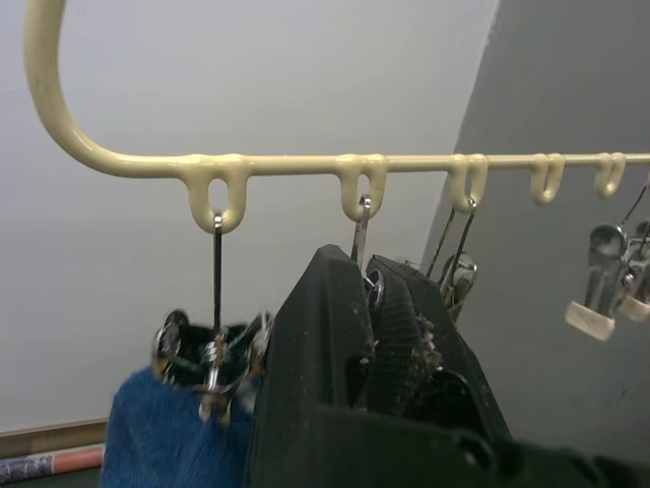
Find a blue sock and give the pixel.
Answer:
(164,437)

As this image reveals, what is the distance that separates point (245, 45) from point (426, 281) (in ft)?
1.97

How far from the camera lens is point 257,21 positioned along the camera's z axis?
0.57 m

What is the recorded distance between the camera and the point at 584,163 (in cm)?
19.6

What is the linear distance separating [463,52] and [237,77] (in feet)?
1.42

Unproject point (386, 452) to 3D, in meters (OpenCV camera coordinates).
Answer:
(0.007, 0.025, 0.048)

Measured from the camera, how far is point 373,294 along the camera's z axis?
0.09 meters

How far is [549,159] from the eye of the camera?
0.18 m

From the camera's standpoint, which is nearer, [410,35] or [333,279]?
[333,279]

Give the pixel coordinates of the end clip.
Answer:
(214, 351)

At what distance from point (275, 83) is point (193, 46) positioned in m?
0.13

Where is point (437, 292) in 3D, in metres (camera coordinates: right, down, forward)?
(0.023, 0.010, 0.081)

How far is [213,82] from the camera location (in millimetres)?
593

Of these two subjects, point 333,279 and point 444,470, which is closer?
point 444,470

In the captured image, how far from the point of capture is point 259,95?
62.7 cm

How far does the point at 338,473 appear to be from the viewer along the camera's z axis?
0.05 m

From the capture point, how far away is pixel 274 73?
622 millimetres

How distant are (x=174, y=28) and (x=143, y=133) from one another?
5.95 inches

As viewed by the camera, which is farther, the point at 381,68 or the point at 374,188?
the point at 381,68
